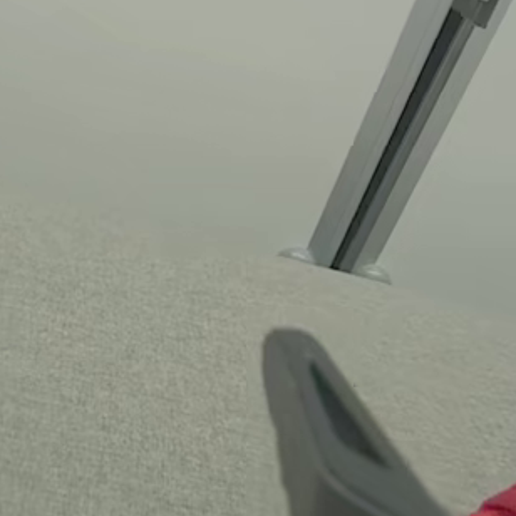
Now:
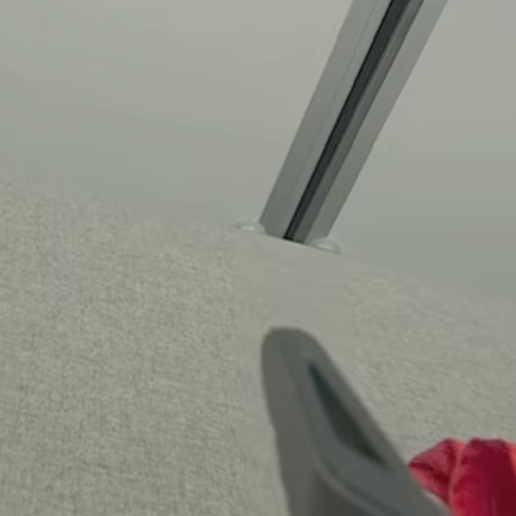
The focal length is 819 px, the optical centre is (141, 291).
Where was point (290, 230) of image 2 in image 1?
[337, 259]
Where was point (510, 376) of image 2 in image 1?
out of view
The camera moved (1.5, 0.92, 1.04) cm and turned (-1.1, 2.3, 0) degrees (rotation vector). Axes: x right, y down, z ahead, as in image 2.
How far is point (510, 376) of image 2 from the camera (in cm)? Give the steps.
In image 1: out of view, so can't triangulate
Depth: about 36.7 cm
